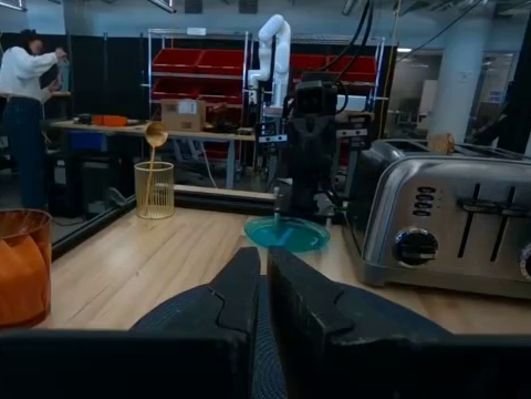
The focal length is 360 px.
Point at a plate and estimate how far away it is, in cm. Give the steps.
Location: (288, 232)
Edge pixels: (243, 226), (329, 240)
Apparent size = sqrt((329 - 243)^2 + (240 - 226)^2) = 87 px
Actual size: about 15.9 cm
Depth = focal length * actual size / apparent size = 360 * 15.9 / 87 = 65.8 cm
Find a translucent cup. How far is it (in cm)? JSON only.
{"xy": [4, 266], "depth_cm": 35.2}
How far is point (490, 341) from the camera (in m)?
0.04
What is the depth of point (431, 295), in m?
0.49
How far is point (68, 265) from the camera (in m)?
0.53
